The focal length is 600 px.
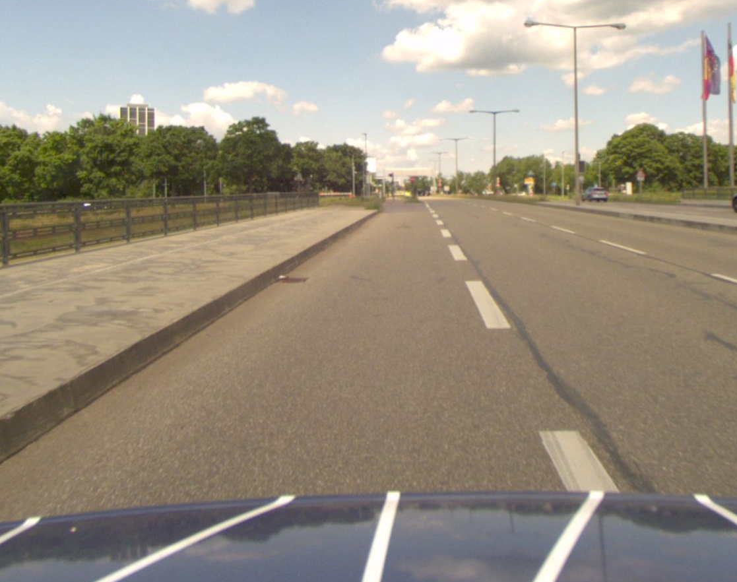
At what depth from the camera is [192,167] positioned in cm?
7371

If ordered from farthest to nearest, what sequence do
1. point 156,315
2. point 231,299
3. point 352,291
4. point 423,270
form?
point 423,270
point 352,291
point 231,299
point 156,315

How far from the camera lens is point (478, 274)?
1118cm

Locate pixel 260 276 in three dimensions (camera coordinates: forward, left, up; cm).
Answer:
(1033, 179, 30)

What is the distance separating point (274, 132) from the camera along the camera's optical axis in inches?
2735

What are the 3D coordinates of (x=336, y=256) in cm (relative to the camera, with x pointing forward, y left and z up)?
(1461, 74, 88)

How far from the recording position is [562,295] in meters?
8.79

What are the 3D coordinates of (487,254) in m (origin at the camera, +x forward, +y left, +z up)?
(14.06, -2.85, 0.89)

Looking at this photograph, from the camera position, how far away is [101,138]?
73.8m

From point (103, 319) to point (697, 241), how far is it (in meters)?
13.7

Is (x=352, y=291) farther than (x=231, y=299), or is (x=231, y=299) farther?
(x=352, y=291)

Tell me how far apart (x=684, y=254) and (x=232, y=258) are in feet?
31.3

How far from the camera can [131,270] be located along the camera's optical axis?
432 inches

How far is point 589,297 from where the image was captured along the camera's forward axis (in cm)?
861

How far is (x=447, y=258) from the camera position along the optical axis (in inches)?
535

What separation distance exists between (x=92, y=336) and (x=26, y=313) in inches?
69.6

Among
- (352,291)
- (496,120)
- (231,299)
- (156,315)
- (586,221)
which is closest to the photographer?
(156,315)

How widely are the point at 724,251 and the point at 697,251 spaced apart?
1.76ft

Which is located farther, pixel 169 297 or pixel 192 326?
pixel 169 297

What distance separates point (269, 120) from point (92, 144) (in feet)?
70.5

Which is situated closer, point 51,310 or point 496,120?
point 51,310

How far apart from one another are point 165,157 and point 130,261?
2478 inches

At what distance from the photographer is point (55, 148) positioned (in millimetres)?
74084
